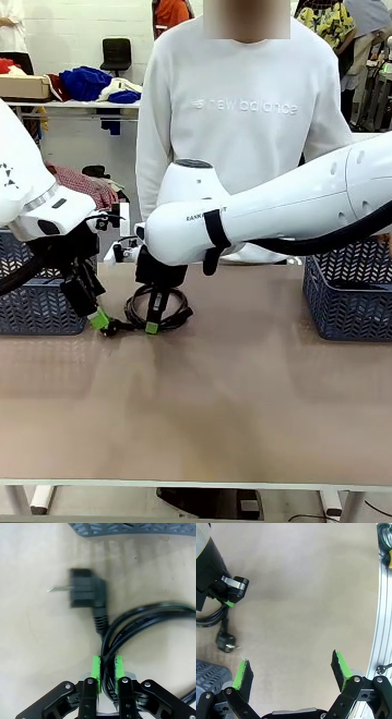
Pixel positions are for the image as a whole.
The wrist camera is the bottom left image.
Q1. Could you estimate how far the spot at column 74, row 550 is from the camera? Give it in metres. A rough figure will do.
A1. The camera is 0.15 m from the spot at column 74, row 550.

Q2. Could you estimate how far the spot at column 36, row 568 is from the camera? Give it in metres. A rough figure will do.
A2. The camera is 0.16 m from the spot at column 36, row 568.

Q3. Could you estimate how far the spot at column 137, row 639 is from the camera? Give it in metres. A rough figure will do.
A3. The camera is 0.16 m from the spot at column 137, row 639.

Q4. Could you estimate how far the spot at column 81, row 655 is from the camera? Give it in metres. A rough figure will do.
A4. The camera is 0.17 m from the spot at column 81, row 655.

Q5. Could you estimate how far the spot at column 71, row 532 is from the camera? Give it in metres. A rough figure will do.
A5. The camera is 0.15 m from the spot at column 71, row 532.

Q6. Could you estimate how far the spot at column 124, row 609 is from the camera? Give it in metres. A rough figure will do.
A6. The camera is 0.15 m from the spot at column 124, row 609.

